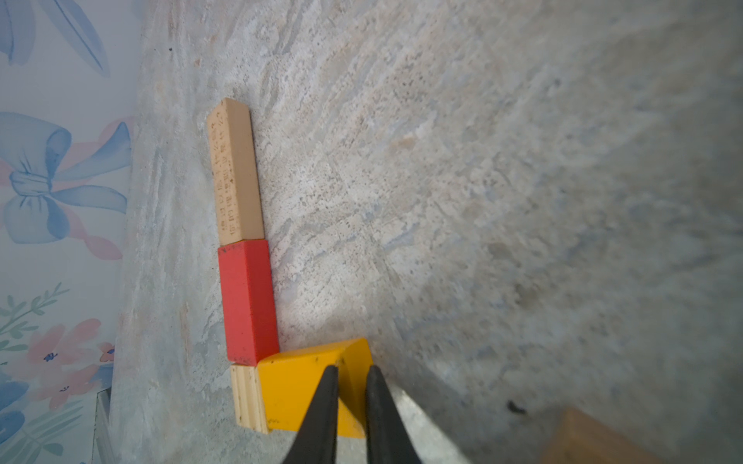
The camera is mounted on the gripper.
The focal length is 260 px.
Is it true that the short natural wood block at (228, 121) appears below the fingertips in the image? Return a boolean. false
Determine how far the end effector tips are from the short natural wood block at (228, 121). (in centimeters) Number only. 13.6
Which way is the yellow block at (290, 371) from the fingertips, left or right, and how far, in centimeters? left: 2.9
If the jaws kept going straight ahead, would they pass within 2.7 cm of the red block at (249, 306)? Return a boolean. false
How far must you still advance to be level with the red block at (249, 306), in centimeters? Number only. 3.9
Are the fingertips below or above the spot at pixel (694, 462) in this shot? above
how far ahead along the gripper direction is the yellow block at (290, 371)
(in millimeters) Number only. 13
